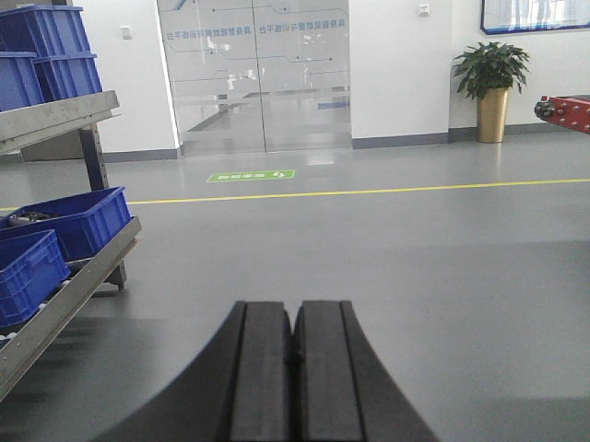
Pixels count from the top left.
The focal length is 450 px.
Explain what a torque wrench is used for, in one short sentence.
It tightens a bolt or nut to a specific torque.
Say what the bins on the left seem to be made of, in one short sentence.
They seem to be made of plastic.
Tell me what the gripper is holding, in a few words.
Nothing, it's empty.
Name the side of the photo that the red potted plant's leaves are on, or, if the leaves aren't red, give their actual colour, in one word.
Green.
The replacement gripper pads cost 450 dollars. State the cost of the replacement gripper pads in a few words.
450 dollars.
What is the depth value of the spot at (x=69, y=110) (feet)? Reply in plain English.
Looks like 5.0 feet.
